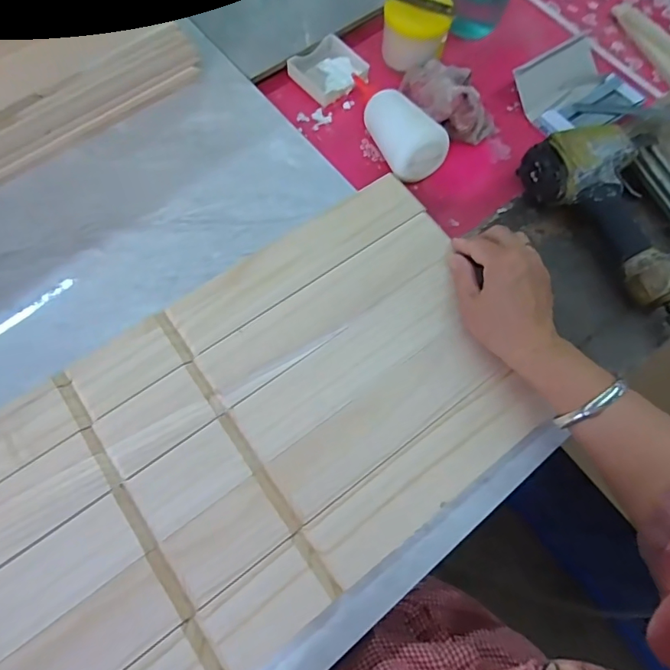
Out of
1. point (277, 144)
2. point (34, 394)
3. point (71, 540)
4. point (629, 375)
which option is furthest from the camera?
point (277, 144)

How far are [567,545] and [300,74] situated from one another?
954 mm

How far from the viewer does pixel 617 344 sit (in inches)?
18.27

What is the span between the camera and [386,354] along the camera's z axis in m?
0.435

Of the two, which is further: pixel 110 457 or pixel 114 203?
pixel 114 203

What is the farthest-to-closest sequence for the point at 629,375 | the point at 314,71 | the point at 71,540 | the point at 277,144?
the point at 314,71
the point at 277,144
the point at 629,375
the point at 71,540

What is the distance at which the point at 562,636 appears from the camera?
89.1cm

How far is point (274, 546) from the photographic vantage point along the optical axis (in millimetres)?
380

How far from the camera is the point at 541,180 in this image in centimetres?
48.7

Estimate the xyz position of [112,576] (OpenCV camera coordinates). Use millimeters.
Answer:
(-169, 184, 363)

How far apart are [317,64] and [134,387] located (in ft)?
1.458

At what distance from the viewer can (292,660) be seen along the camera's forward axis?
353 millimetres

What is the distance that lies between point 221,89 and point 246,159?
0.099 metres

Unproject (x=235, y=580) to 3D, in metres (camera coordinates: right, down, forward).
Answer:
(-0.078, 0.191, 0.372)

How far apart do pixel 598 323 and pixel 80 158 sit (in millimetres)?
559

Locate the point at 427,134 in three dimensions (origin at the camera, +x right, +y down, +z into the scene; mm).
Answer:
(95, -204, 487)

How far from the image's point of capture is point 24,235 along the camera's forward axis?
48.3 centimetres

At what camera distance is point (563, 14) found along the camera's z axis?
2.077 feet

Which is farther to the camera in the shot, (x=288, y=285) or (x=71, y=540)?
(x=288, y=285)

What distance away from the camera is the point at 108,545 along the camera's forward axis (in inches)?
14.60

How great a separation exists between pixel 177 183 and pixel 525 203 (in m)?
0.375

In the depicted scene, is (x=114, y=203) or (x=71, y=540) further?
(x=114, y=203)

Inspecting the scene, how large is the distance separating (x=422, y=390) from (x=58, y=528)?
0.315 m
